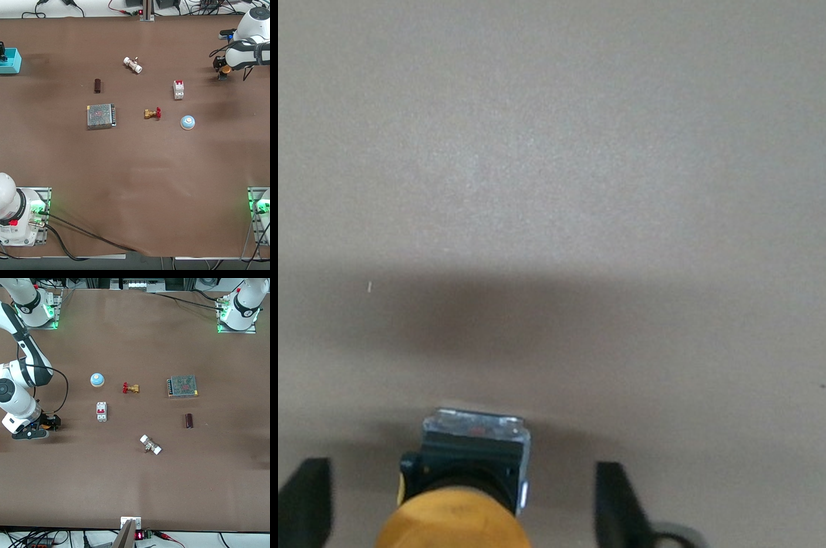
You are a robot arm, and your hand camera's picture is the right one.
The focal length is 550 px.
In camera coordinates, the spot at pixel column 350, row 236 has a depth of 19.4 cm.
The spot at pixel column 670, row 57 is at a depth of 19.8 cm.
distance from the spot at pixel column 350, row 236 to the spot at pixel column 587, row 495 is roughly 13.0 cm
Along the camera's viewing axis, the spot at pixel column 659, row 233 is 20.2 cm out.
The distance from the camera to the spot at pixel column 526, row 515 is 20.6 cm.
